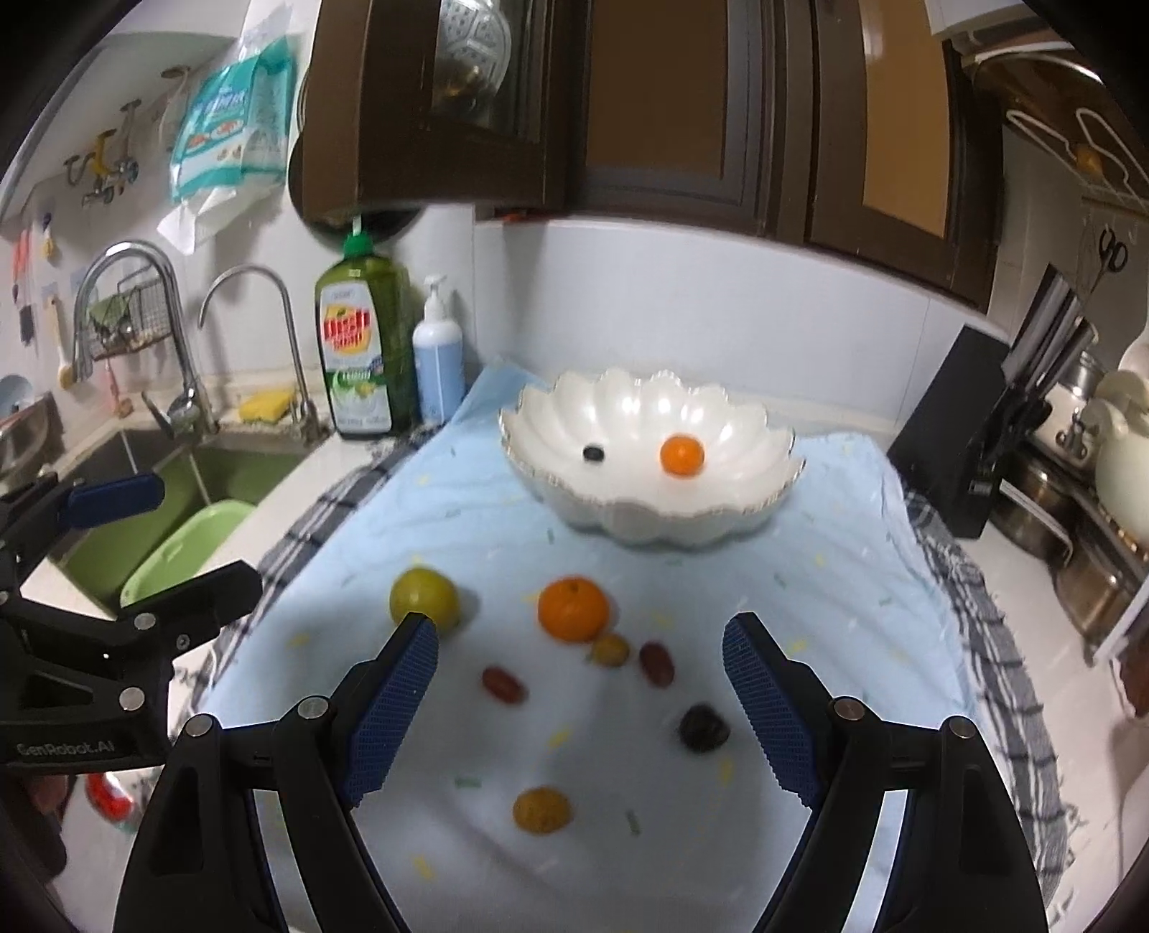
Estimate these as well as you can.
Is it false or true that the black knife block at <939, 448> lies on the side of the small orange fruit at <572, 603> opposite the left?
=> true
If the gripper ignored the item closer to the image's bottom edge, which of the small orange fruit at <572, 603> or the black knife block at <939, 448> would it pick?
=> the black knife block
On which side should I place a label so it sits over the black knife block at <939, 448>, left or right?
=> right
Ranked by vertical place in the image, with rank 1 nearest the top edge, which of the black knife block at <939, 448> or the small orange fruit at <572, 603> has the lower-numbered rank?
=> the black knife block
